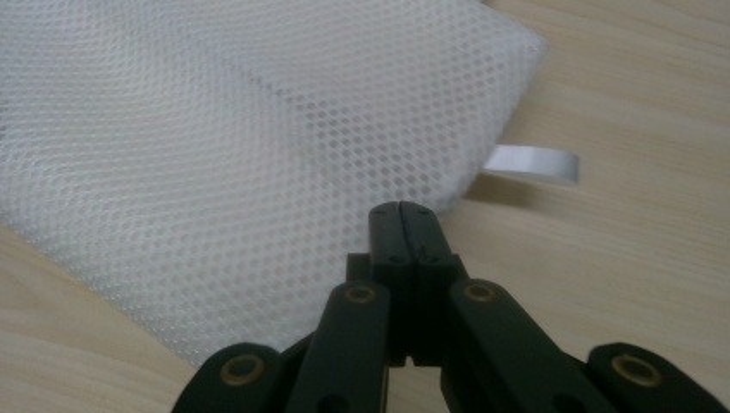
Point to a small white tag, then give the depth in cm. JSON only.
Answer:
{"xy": [531, 162], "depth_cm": 14.4}

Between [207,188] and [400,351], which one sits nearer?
[400,351]

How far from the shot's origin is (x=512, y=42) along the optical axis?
15.1cm

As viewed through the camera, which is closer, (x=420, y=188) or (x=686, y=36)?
(x=420, y=188)

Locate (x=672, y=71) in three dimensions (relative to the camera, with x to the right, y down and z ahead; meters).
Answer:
(0.139, -0.061, 0.166)

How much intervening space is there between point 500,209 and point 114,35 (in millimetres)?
189

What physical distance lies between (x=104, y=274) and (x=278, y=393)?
11.1 centimetres

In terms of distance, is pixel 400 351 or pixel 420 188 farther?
pixel 420 188

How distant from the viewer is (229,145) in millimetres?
153

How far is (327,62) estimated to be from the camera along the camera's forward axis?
15.9cm

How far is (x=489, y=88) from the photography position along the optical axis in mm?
152

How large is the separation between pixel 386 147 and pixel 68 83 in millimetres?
143

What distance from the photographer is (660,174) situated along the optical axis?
0.160m

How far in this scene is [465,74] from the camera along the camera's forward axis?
150 millimetres

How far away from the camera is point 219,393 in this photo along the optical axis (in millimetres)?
52

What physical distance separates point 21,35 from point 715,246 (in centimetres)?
31.7

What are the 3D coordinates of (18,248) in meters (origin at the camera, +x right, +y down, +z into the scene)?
(-0.151, 0.018, 0.162)

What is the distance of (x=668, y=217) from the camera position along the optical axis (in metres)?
0.157
